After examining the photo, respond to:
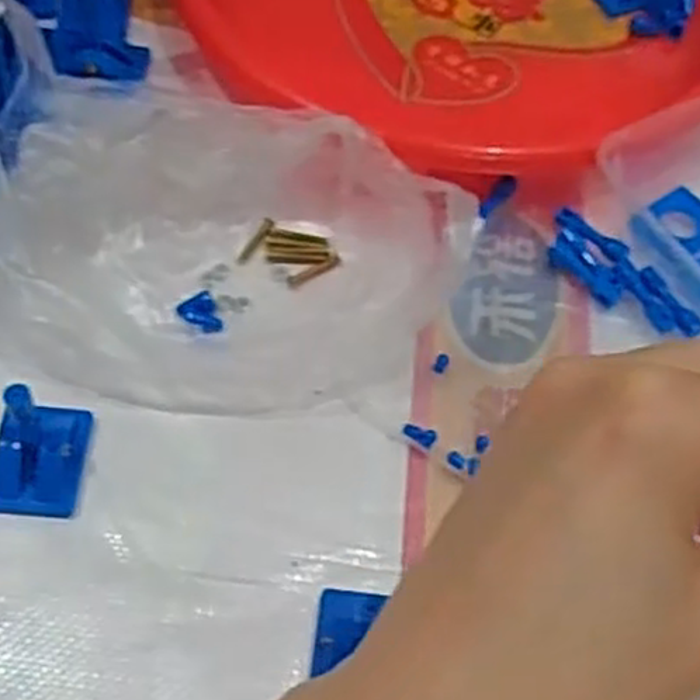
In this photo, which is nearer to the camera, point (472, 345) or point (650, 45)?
point (472, 345)

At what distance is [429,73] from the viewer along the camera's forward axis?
511mm

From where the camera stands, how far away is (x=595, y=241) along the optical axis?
45.1cm

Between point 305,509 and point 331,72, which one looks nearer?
point 305,509

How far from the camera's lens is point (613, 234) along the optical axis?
0.456m

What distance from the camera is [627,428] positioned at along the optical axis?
19.1cm

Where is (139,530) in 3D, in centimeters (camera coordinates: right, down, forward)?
(-7.8, 6.7, 37.1)

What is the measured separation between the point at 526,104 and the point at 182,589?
11.43 inches

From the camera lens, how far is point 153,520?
0.373 metres

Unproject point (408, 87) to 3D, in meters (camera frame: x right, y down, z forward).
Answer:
(0.029, -0.128, 0.503)

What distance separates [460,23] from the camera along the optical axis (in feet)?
1.761

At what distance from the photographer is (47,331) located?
1.262ft

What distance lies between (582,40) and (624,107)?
0.063m

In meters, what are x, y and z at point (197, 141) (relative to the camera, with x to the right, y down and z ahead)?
(-0.063, -0.086, 0.421)

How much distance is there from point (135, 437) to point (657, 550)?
0.246 m

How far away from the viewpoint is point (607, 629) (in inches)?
7.37

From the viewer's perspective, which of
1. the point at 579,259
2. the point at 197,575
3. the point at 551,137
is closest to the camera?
the point at 197,575

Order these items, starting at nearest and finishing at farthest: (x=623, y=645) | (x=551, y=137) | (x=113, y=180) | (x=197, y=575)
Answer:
(x=623, y=645) < (x=197, y=575) < (x=113, y=180) < (x=551, y=137)

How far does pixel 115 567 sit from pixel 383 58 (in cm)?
28.9

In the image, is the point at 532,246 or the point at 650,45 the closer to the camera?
the point at 532,246

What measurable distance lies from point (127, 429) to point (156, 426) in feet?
0.038

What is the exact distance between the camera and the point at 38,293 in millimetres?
384

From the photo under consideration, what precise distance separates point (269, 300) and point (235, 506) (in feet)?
0.324
